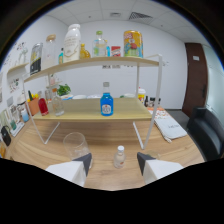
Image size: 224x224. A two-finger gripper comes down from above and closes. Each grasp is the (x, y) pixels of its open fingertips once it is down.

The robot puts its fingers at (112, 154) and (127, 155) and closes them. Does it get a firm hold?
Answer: Yes

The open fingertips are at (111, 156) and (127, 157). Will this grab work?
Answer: Yes

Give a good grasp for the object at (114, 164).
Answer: [[109, 153], [130, 156]]

